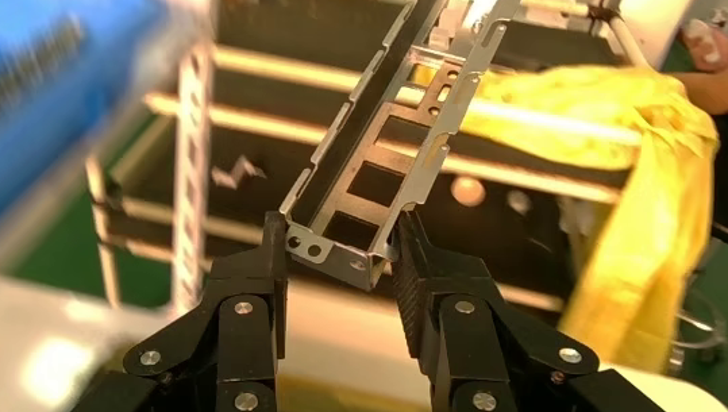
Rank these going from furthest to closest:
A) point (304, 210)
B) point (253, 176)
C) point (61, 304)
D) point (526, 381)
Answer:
point (253, 176) → point (61, 304) → point (304, 210) → point (526, 381)

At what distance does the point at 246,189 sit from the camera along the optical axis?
1378mm

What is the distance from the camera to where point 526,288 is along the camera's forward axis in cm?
132.7

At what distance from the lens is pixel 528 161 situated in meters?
1.05

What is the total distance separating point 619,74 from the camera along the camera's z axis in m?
1.07

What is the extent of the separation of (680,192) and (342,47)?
65.0cm

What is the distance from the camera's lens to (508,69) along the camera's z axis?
1.22m

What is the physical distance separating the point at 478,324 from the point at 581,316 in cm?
115.0

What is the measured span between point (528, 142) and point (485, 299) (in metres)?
0.96

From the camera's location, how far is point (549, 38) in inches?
55.99

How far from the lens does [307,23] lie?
124.6 cm

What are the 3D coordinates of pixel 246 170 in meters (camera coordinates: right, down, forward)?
(-0.289, -0.085, 1.424)

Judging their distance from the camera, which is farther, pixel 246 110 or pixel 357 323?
pixel 246 110

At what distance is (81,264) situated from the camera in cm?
154.5

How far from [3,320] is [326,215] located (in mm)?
489

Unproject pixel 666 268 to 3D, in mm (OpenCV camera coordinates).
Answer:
(526, 110, 1075)

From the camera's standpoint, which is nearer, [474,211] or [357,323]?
[357,323]

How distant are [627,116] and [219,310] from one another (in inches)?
39.93

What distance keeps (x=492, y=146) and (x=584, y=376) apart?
0.98 meters

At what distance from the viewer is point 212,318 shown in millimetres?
116

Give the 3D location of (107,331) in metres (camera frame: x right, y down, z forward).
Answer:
(-0.248, 0.121, 0.543)

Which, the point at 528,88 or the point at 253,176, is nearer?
the point at 528,88

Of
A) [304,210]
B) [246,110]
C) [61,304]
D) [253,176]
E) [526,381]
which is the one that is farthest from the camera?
[253,176]
